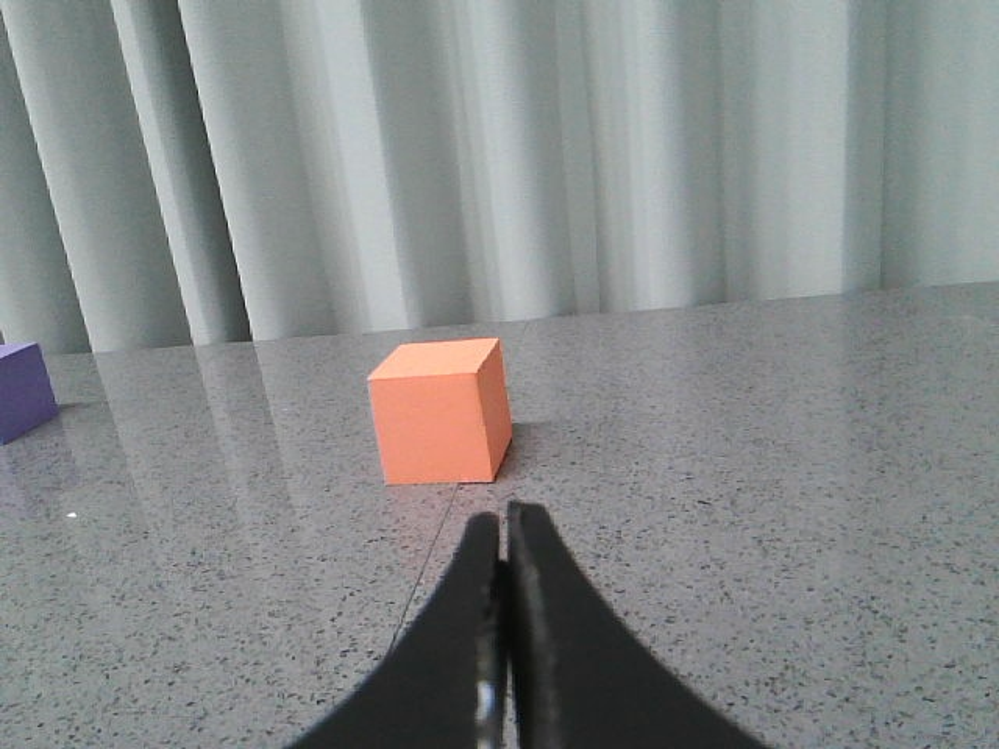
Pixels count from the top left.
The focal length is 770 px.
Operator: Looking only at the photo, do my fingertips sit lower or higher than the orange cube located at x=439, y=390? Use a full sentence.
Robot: In the photo, the fingertips appear lower than the orange cube located at x=439, y=390.
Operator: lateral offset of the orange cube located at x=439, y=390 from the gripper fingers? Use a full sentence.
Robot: The lateral move that lines the hand up with the orange cube located at x=439, y=390 is 34 mm left.
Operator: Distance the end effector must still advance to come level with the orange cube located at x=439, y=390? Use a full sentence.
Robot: Along where the gripper points, the separation between its tips and the orange cube located at x=439, y=390 is 267 mm.
